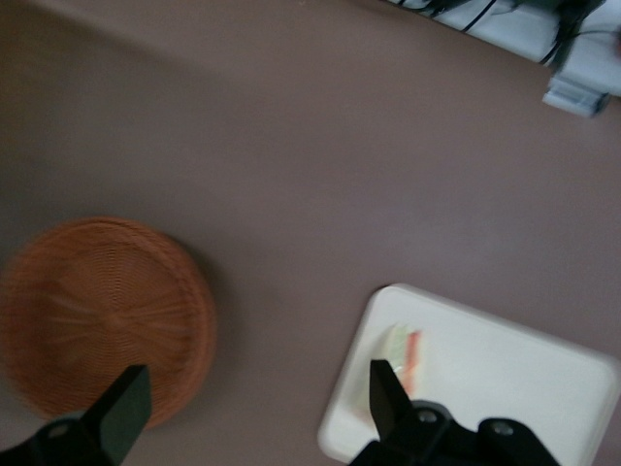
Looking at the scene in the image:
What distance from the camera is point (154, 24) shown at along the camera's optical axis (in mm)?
529

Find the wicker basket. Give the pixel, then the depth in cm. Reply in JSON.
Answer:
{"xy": [98, 316], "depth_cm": 54.2}

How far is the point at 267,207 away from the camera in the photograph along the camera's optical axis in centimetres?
53.7

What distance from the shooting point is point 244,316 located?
1.784 feet

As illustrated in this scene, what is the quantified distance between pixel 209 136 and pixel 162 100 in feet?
0.28

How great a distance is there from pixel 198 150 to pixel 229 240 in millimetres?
135

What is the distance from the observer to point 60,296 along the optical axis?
1.764 ft

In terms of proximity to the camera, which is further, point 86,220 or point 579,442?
point 579,442

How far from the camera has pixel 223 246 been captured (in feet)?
1.77

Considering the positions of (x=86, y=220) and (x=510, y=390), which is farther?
(x=510, y=390)

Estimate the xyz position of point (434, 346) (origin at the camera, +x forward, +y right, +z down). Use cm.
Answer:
(53.8, 17.4, 15.5)

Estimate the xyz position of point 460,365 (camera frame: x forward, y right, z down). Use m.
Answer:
(0.539, 0.212, 0.183)

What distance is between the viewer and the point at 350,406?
54.6 centimetres

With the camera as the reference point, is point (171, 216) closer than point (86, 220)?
No

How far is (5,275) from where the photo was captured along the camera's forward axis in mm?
548

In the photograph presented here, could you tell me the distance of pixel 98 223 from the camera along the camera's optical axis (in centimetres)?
49.5

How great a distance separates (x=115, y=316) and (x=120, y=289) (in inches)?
1.54

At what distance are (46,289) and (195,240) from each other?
220mm
